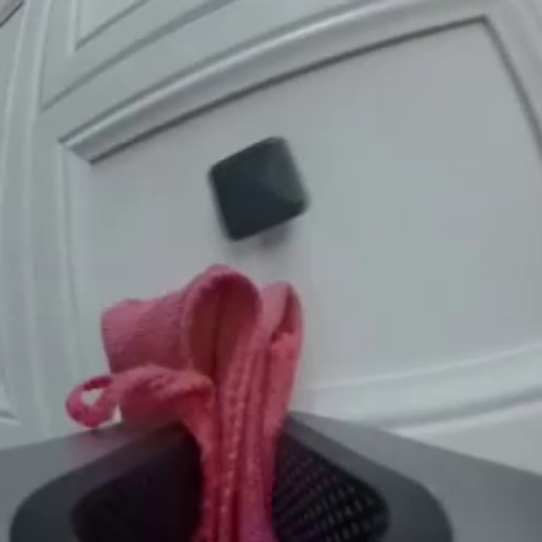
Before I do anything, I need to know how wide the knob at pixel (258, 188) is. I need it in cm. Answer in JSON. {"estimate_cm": 3.0}
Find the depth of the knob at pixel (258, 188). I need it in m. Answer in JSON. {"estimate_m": 0.106}
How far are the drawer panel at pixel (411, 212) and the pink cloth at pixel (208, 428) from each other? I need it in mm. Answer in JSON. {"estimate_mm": 94}
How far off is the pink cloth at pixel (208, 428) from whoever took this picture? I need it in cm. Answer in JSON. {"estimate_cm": 8.7}
